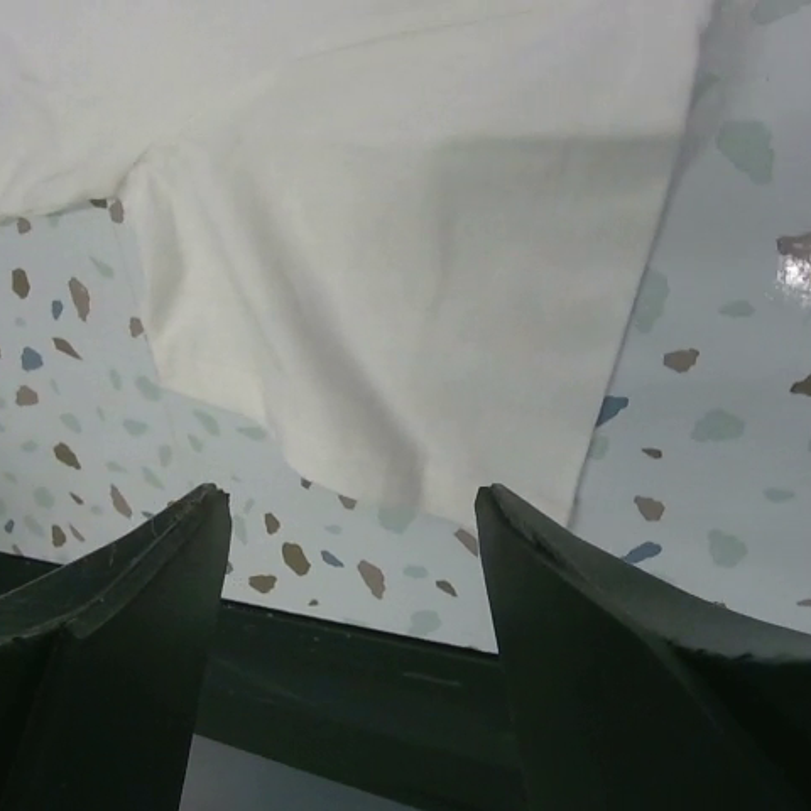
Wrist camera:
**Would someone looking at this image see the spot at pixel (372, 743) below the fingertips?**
Yep.

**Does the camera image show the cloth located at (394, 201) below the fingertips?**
Nope.

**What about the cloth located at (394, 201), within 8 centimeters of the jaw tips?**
Nope.

